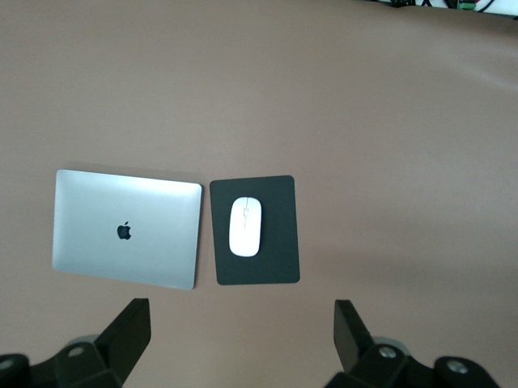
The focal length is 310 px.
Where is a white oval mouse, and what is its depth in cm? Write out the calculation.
Location: (244, 227)
Edge pixels: (243, 256), (246, 197)
Apparent size = √((246 − 243)² + (256 − 197)²) = 59 px
Real size ≈ 11.3 cm
Distance = focal length × real size ÷ apparent size = 310 × 11.3 ÷ 59 = 59.4 cm
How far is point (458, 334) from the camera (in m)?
0.586
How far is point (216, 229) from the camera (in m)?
0.617
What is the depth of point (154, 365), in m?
0.645
